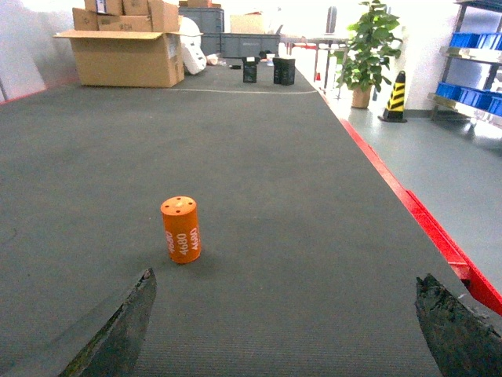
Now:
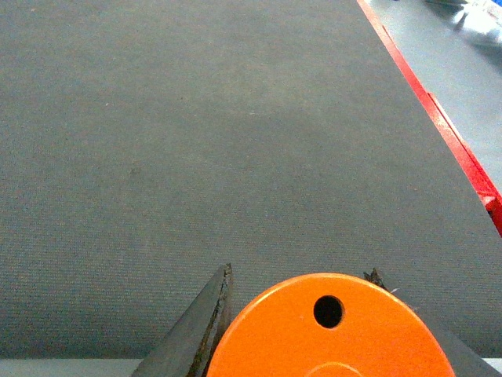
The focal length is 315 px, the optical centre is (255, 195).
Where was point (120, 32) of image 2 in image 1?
[162, 171]
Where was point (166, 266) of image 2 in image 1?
[181, 326]
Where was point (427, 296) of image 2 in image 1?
[398, 347]
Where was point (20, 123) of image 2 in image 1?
[90, 235]
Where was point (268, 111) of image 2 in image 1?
[268, 215]
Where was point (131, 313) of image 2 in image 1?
[153, 362]
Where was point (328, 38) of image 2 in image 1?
[321, 159]
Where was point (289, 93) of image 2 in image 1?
[286, 201]
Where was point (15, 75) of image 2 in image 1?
[90, 205]
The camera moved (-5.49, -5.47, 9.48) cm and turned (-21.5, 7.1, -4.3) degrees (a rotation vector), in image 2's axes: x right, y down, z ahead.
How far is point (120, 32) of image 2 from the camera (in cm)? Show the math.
In image 1: (162, 171)
Lens distortion: small
Without the rotation = (162, 171) rotated by (21.5, -7.1, 4.3) degrees = (111, 27)
Parallax in x = 111 - 120 = -9 px, too small to triangulate
Depth by eye ≈ 48.5 cm
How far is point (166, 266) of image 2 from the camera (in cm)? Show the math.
In image 1: (181, 326)
Lens distortion: small
Without the rotation = (181, 326) rotated by (21.5, -7.1, 4.3) degrees = (140, 196)
Parallax in y = 196 - 266 = -70 px
Pixels from centre = 196 - 195 = 1 px
Depth = (focal length · move down - pixels from centre · move ahead) / parallax = (315 · (-5.47) - 1 · 9.48) / (-70) = (-1723.05 - 9.48) / (-70) = -1732.53 / (-70) = 24.8 cm
